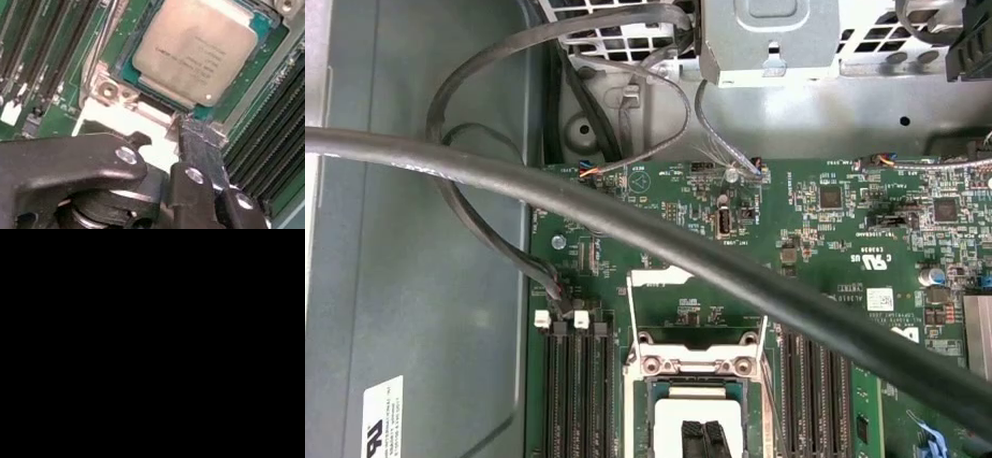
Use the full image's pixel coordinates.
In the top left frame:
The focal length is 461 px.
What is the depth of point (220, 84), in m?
0.201
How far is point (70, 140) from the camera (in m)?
0.108
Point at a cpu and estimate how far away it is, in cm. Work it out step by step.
Location: (195, 46)
Edges: (153, 16), (239, 70)
Size in pixels = √((239 - 153)² + (70 - 16)²) = 102 px
Real size ≈ 4.3 cm
Depth = focal length · real size / size in pixels = 461 · 4.3 / 102 = 19.4 cm
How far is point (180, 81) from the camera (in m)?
0.201
